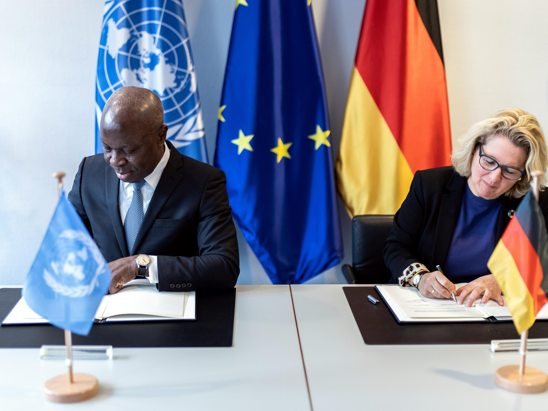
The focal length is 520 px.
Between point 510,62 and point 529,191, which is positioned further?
point 510,62

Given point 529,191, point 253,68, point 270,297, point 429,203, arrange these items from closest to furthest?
point 529,191, point 270,297, point 429,203, point 253,68

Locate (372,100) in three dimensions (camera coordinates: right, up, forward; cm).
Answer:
(55, 58, 282)

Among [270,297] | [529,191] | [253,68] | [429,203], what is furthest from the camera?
[253,68]

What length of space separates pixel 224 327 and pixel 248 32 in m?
1.79

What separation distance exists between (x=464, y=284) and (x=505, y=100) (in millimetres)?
1669

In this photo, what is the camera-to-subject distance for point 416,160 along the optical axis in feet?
9.31

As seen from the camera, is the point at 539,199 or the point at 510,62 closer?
the point at 539,199

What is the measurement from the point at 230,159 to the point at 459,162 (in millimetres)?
1235

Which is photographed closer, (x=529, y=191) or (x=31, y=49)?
(x=529, y=191)

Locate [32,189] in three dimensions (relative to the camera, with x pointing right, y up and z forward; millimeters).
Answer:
(-1396, 92, 3031)

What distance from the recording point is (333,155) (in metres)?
3.00

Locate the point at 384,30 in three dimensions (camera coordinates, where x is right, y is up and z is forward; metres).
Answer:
(0.60, 0.96, 2.79)

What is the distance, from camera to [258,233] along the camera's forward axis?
284cm

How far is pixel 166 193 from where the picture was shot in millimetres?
1941

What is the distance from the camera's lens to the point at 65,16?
2.85 meters

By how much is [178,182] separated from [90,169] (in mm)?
380

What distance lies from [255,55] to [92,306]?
1.92m

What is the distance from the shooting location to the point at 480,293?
1.64m

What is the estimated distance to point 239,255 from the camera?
3015 mm

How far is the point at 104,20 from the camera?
263 cm

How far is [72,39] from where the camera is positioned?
113 inches

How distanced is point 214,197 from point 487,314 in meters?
1.04
